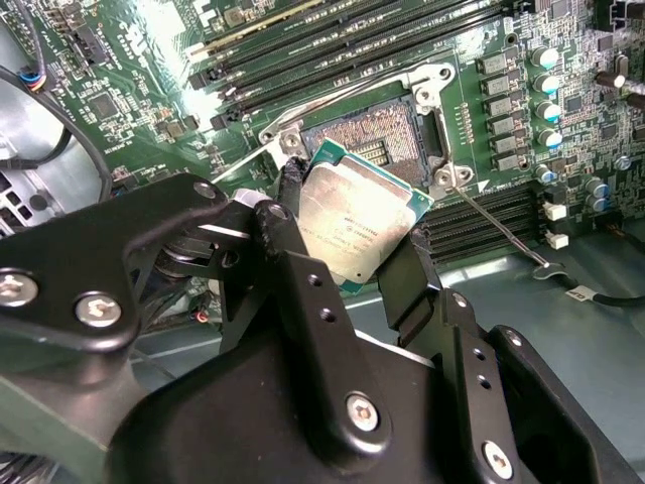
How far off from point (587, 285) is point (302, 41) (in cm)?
19.2

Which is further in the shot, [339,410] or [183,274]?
[183,274]

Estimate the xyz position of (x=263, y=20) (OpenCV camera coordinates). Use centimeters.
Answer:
(-2.6, -10.0, 18.1)

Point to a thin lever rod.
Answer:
(495,220)

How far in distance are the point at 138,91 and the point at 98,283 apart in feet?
0.550

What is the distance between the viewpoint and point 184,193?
10.0cm

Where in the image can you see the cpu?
(358, 216)

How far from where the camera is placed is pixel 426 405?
8.2cm

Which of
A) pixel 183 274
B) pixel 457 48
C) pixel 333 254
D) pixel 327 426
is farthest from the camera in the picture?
pixel 457 48

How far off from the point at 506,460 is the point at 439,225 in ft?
0.582

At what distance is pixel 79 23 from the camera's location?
184mm

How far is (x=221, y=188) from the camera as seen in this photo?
0.227 metres

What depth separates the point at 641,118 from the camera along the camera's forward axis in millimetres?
201

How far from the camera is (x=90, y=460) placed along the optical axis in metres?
0.055

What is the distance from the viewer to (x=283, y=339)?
80 millimetres

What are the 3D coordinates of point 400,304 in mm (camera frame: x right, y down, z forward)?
(27, 22, 135)

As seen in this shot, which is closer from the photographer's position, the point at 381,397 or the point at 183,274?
the point at 381,397

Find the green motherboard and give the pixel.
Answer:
(152, 61)

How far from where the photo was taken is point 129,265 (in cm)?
7.5
